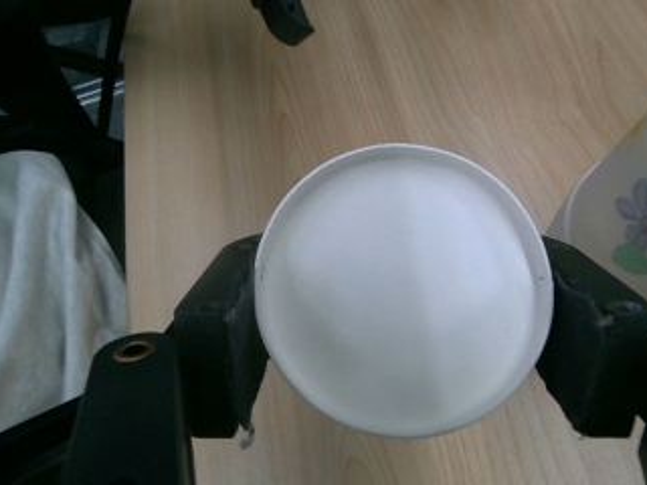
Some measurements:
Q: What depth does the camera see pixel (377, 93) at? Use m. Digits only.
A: 0.312
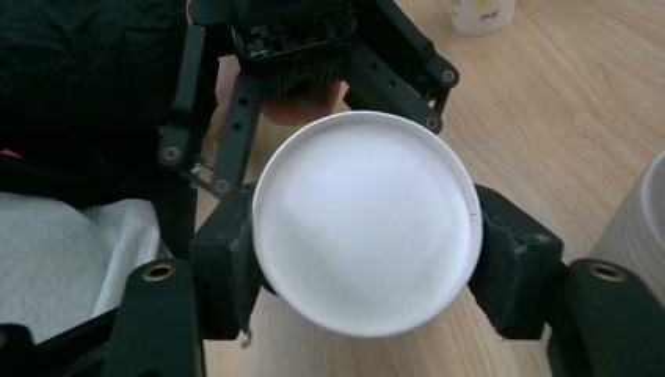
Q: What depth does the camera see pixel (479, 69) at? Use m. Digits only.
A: 0.296
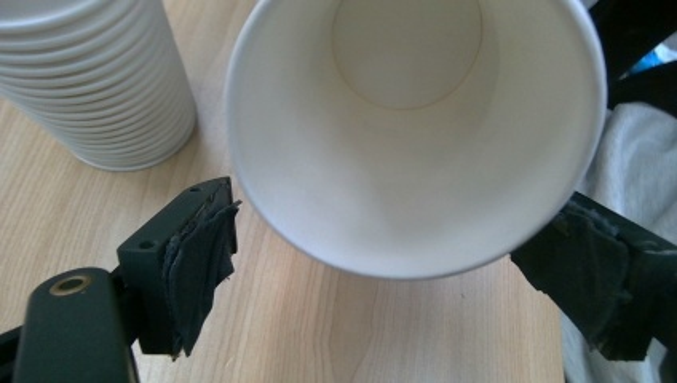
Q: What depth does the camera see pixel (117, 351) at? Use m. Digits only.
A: 0.048
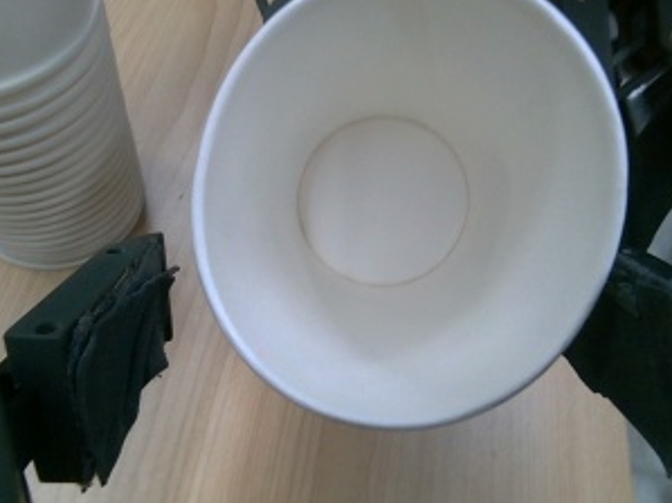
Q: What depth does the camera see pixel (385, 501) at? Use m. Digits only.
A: 0.188
